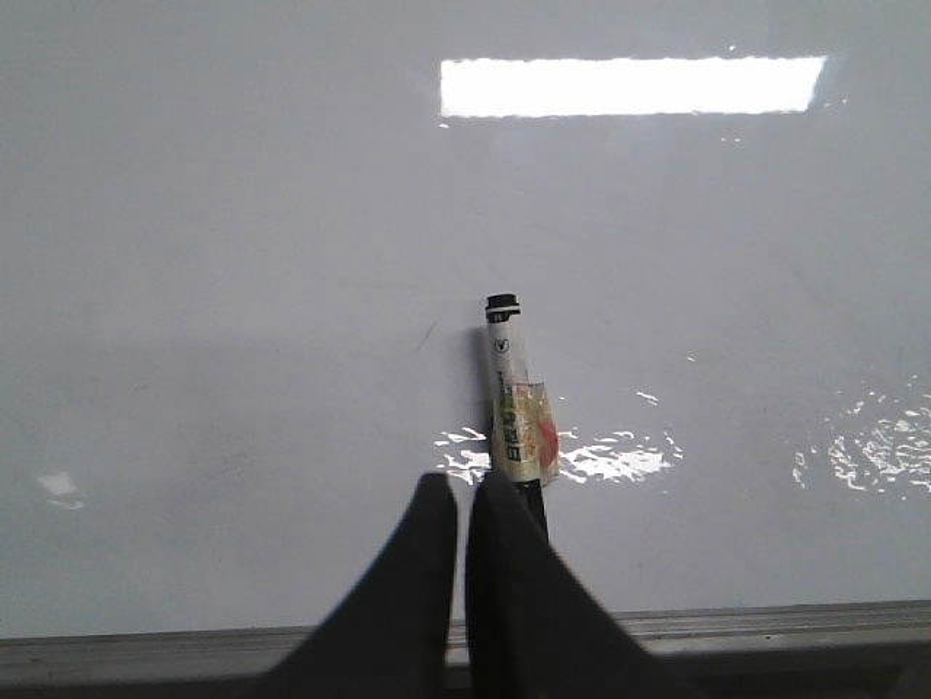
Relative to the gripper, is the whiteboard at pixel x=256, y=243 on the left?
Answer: Yes.
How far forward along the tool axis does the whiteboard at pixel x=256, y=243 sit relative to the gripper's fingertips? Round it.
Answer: 22 cm.
